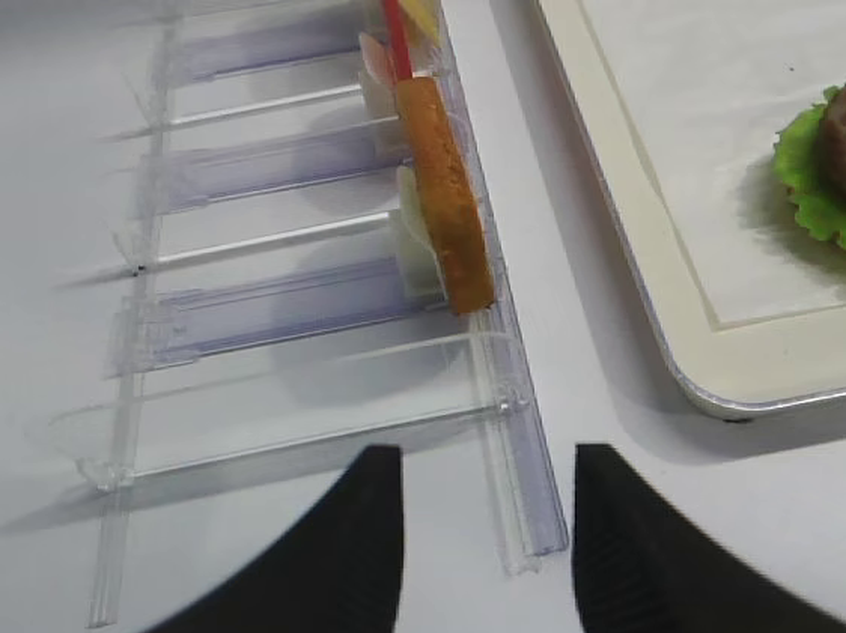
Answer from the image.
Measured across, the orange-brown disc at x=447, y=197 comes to 2.0 cm.
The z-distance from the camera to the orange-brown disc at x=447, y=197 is 26.3 cm.
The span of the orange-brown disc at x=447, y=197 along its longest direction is 9.5 cm.
